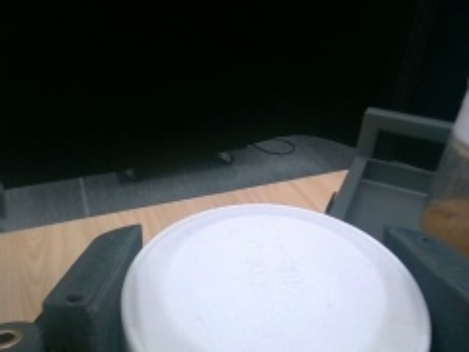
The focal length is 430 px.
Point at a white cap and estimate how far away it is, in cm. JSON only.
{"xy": [276, 315], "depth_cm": 7.8}
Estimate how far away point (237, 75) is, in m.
1.506
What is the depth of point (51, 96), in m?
1.332
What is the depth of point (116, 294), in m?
0.083
